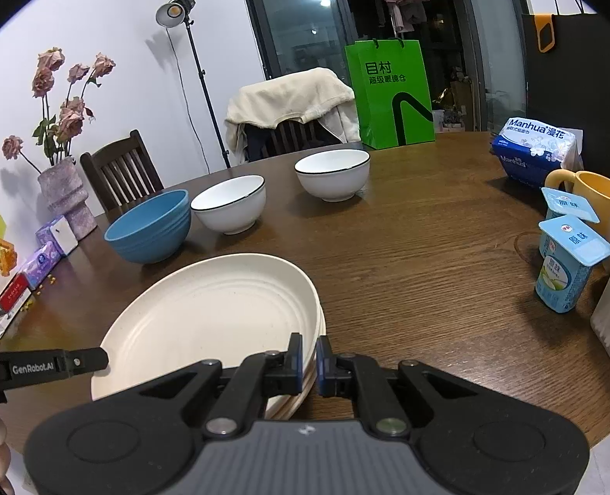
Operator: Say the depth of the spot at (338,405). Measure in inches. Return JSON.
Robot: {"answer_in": 6.9}
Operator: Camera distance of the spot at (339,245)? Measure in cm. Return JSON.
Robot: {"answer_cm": 33.9}
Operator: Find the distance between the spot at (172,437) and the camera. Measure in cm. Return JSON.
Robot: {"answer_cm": 4.5}
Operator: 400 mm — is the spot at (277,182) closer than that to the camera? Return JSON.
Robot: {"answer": false}
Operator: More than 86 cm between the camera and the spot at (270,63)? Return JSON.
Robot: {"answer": true}
